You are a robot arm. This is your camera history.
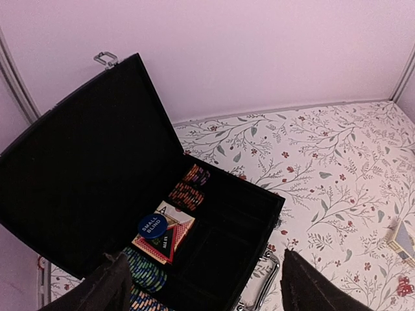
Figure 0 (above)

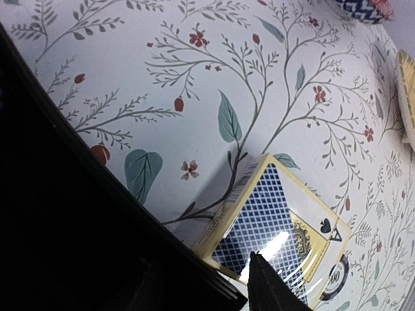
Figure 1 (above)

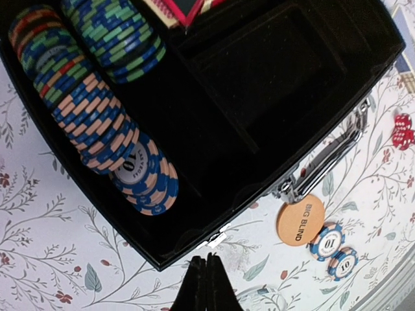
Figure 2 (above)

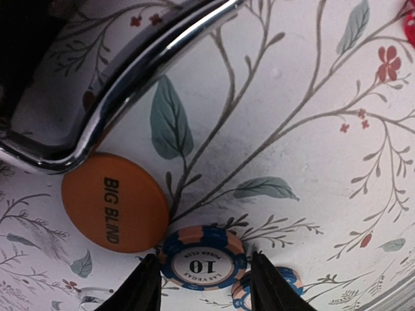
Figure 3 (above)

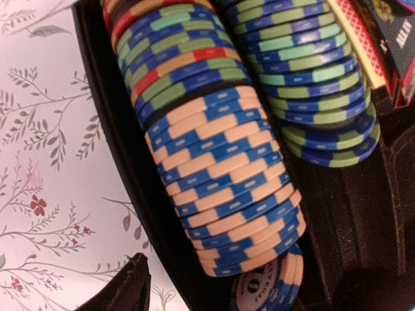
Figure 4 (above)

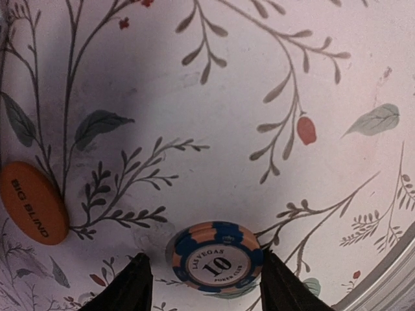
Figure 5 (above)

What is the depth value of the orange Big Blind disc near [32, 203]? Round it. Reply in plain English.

The camera is separated from the orange Big Blind disc near [32, 203] by 8 centimeters.

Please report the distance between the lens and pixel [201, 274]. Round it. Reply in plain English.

Looking through the camera, pixel [201, 274] is about 9 centimeters away.

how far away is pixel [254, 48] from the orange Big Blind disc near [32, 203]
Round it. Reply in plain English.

As the crow flies, the orange Big Blind disc near [32, 203] to pixel [254, 48] is 12 centimeters.

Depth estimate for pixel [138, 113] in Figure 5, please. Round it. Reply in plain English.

The range from the camera to pixel [138, 113] in Figure 5 is 7 centimeters.

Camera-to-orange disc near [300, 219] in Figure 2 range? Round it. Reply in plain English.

The orange disc near [300, 219] in Figure 2 appears at a camera distance of 17 centimeters.

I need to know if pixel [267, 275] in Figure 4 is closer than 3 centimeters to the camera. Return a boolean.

false

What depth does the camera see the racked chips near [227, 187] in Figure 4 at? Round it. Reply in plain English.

The photo places the racked chips near [227, 187] in Figure 4 at a depth of 5 centimeters.

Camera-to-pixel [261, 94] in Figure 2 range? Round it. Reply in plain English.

Pixel [261, 94] in Figure 2 sits 15 centimeters from the camera.

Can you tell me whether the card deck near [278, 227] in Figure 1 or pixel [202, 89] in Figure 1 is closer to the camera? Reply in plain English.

Between the card deck near [278, 227] in Figure 1 and pixel [202, 89] in Figure 1, the lens is nearest to the card deck near [278, 227] in Figure 1.

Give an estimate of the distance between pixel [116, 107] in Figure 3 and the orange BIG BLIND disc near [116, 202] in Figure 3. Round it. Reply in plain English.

The real-world distance between pixel [116, 107] in Figure 3 and the orange BIG BLIND disc near [116, 202] in Figure 3 is approximately 4 centimeters.

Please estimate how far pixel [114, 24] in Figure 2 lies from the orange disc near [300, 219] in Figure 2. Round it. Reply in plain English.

The direct distance between pixel [114, 24] in Figure 2 and the orange disc near [300, 219] in Figure 2 works out to 20 centimeters.

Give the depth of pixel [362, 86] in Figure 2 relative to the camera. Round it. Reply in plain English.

Pixel [362, 86] in Figure 2 has a depth from the camera of 13 centimeters.

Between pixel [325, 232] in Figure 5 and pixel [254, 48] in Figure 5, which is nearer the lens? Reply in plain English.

Of pixel [254, 48] in Figure 5 and pixel [325, 232] in Figure 5, the shallower in depth is pixel [254, 48] in Figure 5.

